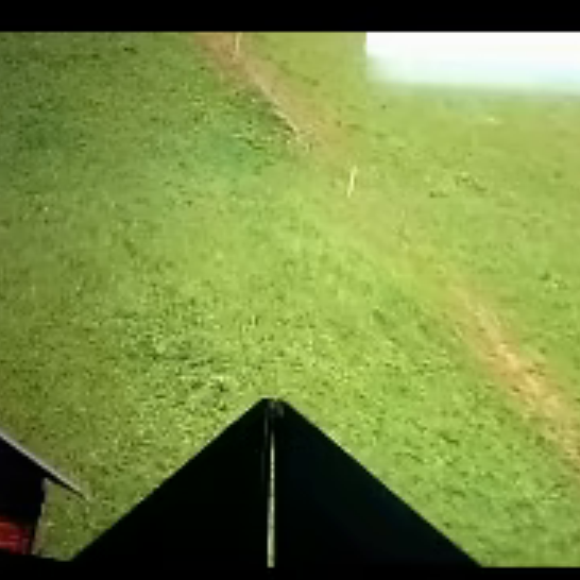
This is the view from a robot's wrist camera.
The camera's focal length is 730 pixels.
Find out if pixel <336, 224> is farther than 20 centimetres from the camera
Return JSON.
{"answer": true}

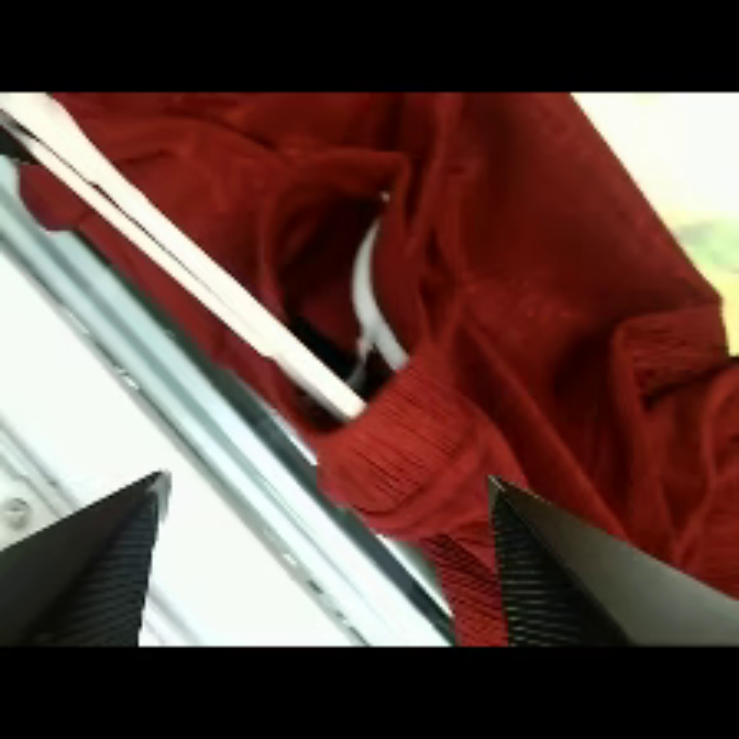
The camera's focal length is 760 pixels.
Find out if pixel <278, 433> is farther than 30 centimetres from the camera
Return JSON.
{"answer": true}

